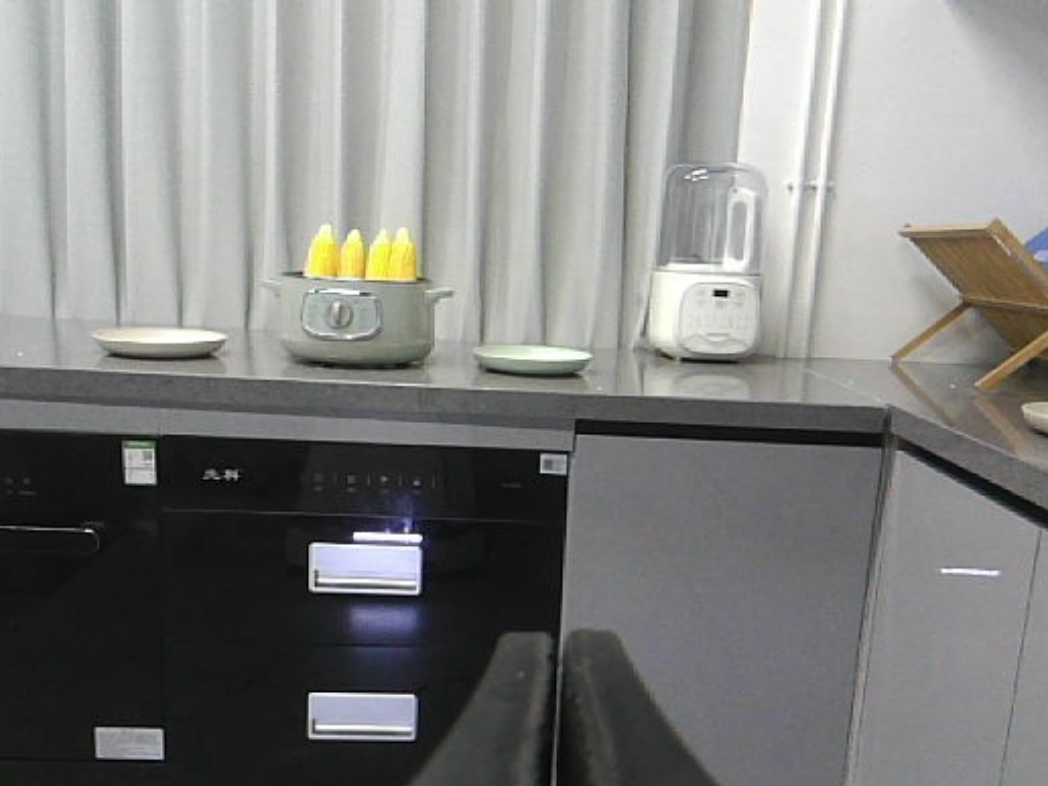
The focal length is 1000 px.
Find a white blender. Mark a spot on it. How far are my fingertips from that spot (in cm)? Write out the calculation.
Where the fingertips would meet: at (562, 704), depth ≈ 12.0 cm
White blender: at (705, 295), depth ≈ 183.9 cm
Ahead = object depth − fingertip depth = 183.9 − 12.0 = 171.9 cm
Right of the fingertips ≈ 26.4 cm
Down from the fingertips ≈ -32.4 cm
Straight-line distance = √(ahead² + right² + down²) = √(171.9² + 26.4² + (-32.4)²) = 176.9 cm
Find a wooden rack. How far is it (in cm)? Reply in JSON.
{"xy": [998, 279], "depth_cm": 175.2}
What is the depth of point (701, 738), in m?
1.582
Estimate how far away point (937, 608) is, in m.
1.302
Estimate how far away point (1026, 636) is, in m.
1.084
